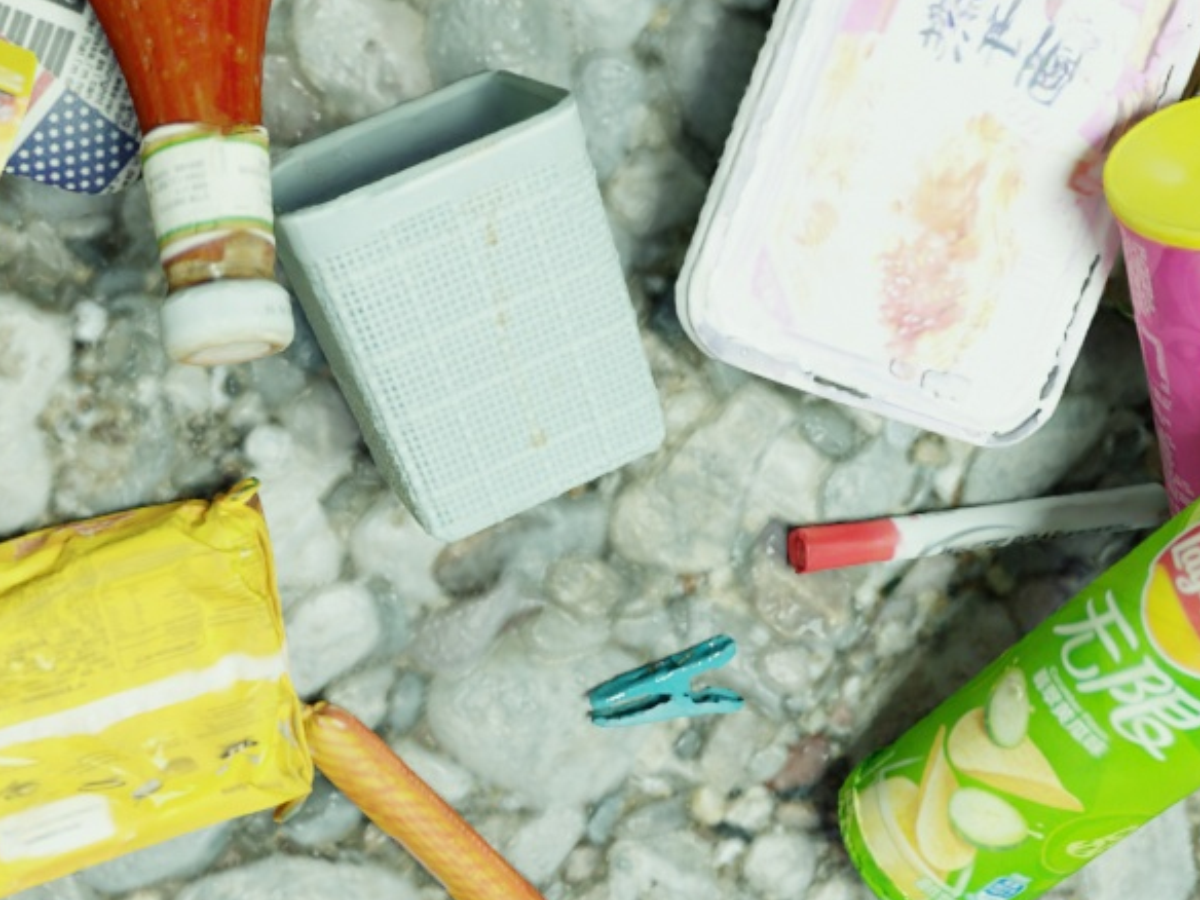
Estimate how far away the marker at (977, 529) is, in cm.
65.9
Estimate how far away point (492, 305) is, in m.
0.518
